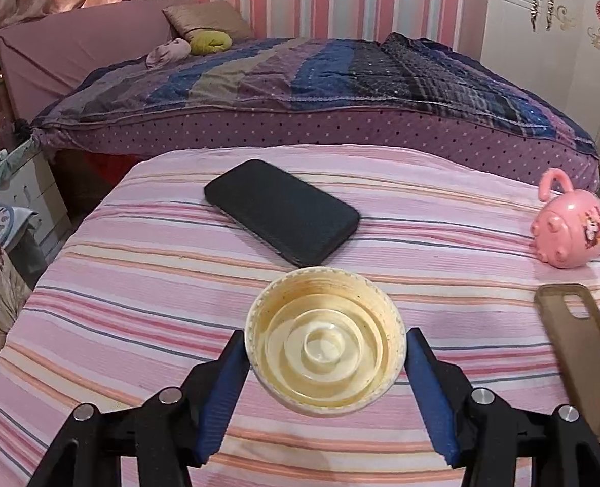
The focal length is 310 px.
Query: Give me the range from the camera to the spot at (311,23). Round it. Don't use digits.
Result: Two hundred twelve centimetres
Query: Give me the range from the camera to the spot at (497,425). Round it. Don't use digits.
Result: Five centimetres
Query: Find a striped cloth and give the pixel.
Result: (122,291)
